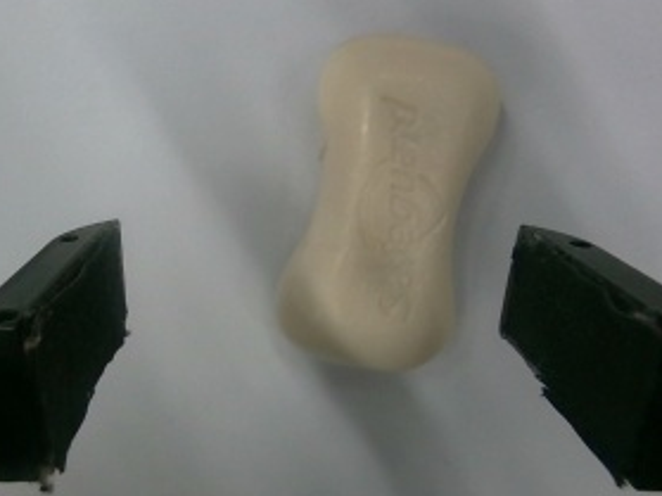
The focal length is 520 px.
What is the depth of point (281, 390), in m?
0.175
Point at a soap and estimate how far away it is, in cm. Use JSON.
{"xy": [390, 198], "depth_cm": 13.5}
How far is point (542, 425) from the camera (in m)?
0.175
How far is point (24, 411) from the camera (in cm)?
6.6
